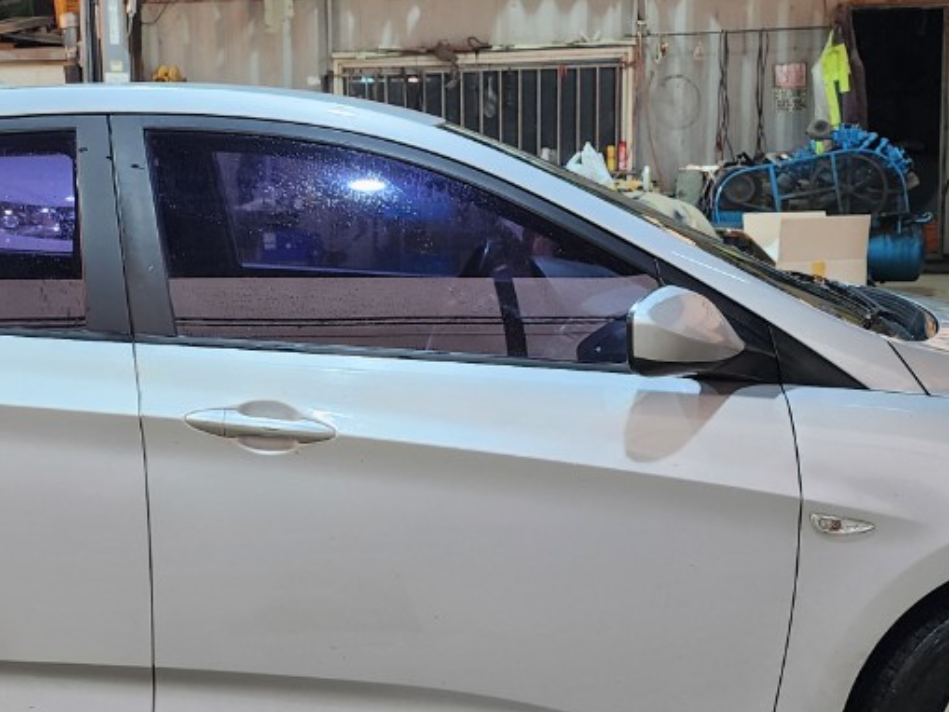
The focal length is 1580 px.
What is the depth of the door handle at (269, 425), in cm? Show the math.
Edge pixels: (185, 418), (335, 434)
True size ≈ 24.8 cm
Size in pixels = sqrt((335 - 185)^2 + (434 - 418)^2) = 151 px
Distance from the camera = focal length * true size / size in pixels = 1580 * 24.8 / 151 = 259.5 cm
